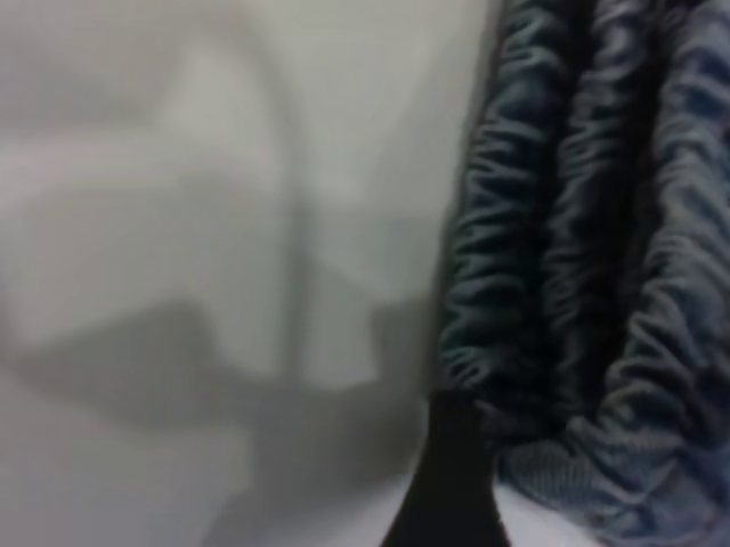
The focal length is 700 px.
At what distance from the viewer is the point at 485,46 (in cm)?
14.2

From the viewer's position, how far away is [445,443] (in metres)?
0.105

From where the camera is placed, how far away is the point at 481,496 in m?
0.091

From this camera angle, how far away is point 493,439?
0.128 metres

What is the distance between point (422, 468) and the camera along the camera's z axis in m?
0.099

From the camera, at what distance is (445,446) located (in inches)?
4.11
